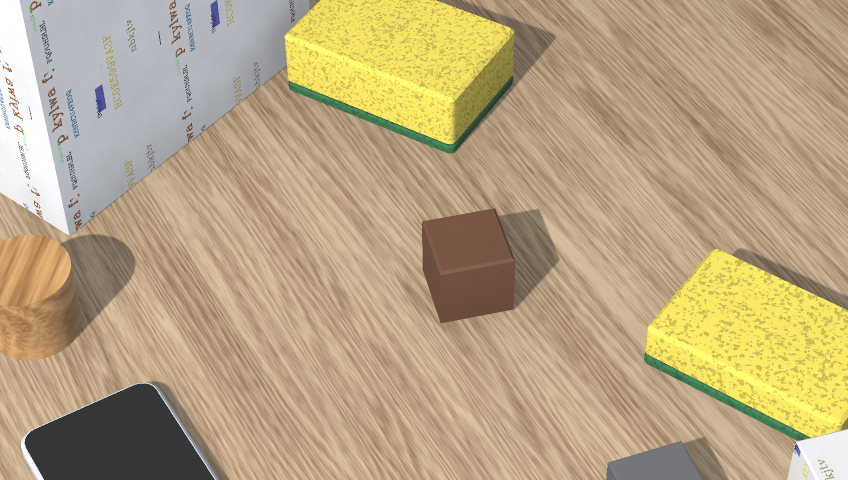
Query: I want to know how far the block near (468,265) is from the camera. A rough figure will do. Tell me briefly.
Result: Looks like 915 millimeters.
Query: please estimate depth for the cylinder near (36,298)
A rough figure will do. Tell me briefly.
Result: Its depth is about 899 millimeters.
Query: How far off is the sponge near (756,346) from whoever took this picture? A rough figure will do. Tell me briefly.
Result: Maybe 892 millimeters.
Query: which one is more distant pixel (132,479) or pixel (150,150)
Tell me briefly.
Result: It's pixel (150,150).
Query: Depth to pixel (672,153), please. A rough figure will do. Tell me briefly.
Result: 1025 millimeters.
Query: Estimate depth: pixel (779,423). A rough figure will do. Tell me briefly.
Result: Somewhere near 885 millimeters.
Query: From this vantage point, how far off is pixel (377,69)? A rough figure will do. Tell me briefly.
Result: Close to 1014 millimeters.
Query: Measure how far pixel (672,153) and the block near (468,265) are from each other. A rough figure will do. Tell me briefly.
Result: Looks like 170 millimeters.
